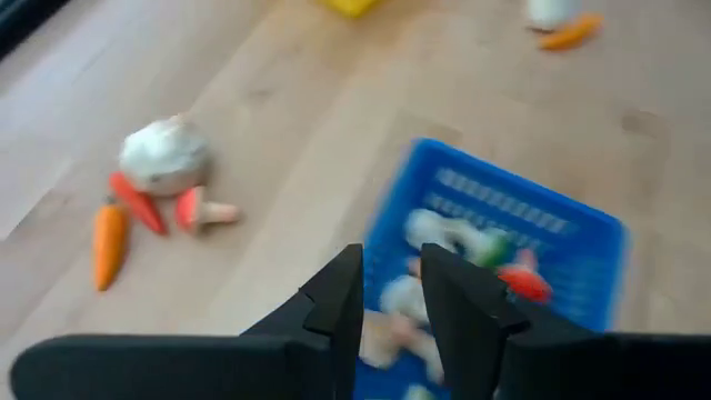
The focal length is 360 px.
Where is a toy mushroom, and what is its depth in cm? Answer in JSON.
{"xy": [198, 212], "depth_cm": 21.1}
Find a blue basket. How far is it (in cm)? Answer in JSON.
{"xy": [450, 183], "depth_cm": 20.4}
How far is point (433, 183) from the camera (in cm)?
20.8
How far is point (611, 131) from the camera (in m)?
0.264
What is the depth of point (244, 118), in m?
0.264
